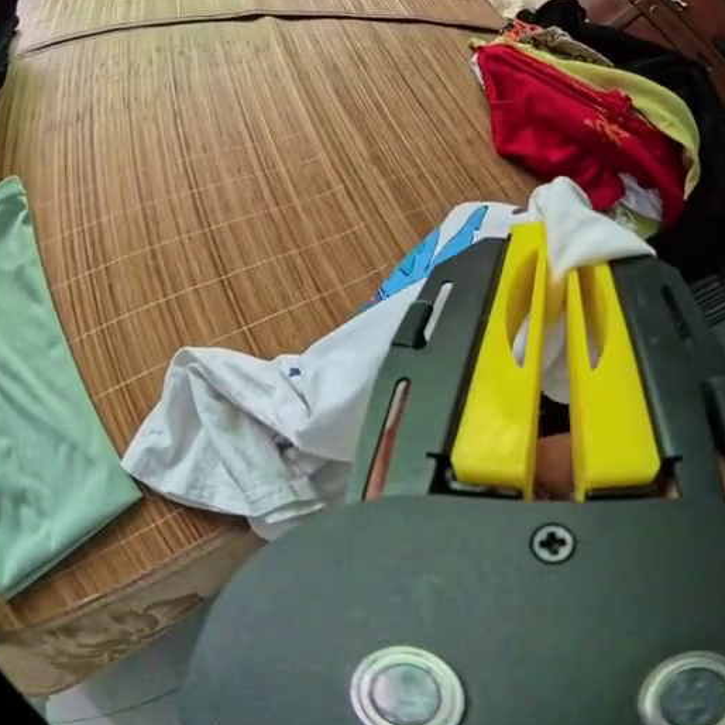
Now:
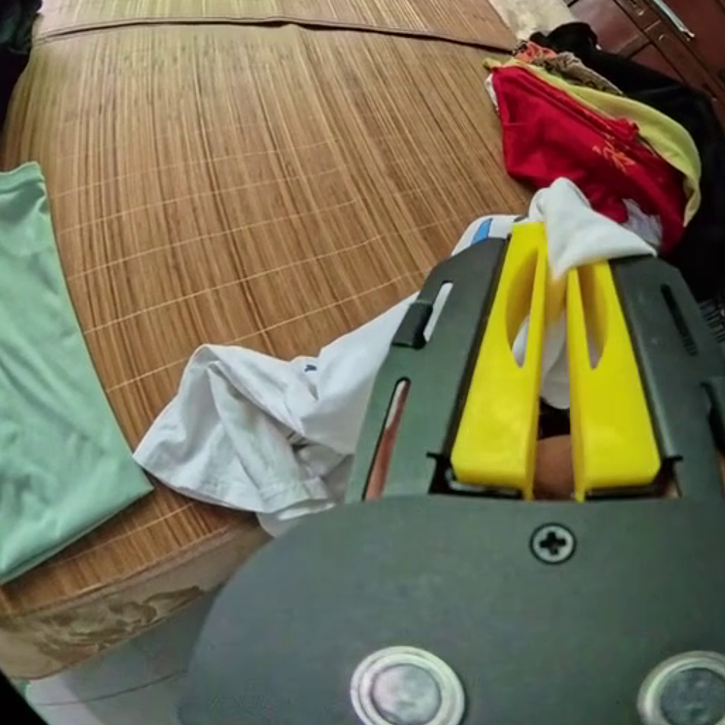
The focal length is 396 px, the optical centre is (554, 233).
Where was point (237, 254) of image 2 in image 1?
[217, 251]
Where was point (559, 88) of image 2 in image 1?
[547, 63]
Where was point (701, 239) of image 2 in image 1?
[703, 211]
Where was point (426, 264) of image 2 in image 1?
[414, 251]
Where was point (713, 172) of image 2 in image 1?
[711, 142]
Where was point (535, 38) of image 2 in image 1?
[521, 16]
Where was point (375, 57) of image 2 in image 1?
[355, 43]
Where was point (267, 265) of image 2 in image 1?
[248, 260]
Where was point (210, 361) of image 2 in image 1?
[190, 364]
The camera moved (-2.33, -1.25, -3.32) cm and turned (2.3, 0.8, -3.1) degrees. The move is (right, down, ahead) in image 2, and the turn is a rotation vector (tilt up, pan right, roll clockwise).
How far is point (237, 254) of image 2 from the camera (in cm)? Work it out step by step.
Same point in image 1: (217, 251)
Lens distortion: too large to triangulate
Estimated depth ≈ 45.7 cm
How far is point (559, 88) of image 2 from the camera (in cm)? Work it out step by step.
Same point in image 1: (547, 63)
Lens distortion: too large to triangulate
Estimated depth ≈ 104.2 cm
